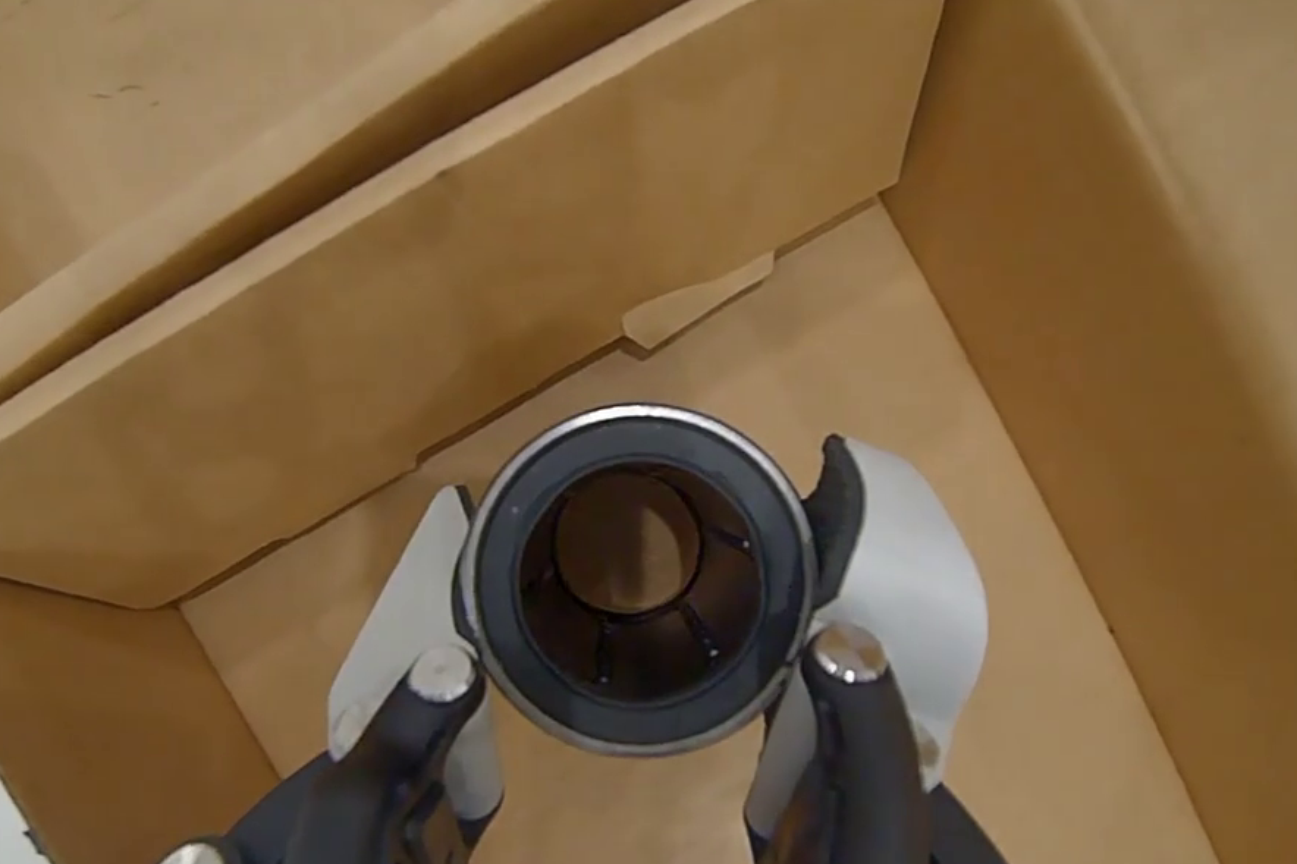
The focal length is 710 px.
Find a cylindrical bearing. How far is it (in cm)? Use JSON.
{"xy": [633, 584], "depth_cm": 16.7}
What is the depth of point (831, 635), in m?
0.088
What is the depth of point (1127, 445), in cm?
12.8
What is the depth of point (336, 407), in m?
0.134
